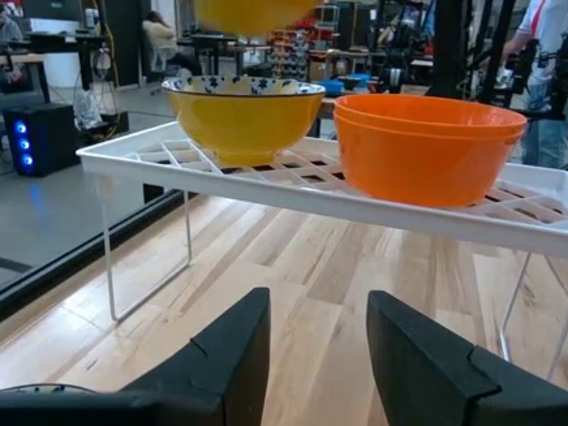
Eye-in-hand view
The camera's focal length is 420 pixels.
A puck slides from the plain orange bowl @ [425, 170] horizontally toward the right border of the image. Will it go over the image's central vertical line?
A. yes B. no
B. no
To push the white rack @ [536, 199] off the farther of the photo's left and right edges, which side of it do I poke, right or left?
A. left B. right
B. right
Seen through the front of a slide of this image, which side holds the plain orange bowl @ [425, 170], right or left?
A. right B. left
A. right
